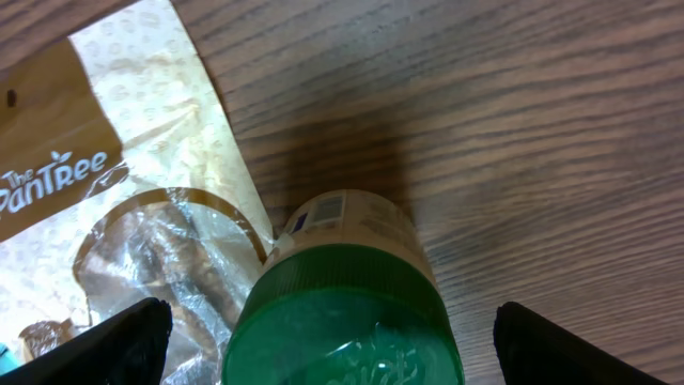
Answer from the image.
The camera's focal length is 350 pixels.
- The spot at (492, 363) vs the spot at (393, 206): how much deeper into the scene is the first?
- 3.1 centimetres
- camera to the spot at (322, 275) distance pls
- 8.5 centimetres
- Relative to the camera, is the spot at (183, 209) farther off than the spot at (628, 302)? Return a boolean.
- False
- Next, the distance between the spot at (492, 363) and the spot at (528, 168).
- 11.0 centimetres
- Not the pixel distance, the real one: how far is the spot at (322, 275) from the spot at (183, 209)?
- 9.4 centimetres
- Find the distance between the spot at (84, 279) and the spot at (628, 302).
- 26.1 centimetres
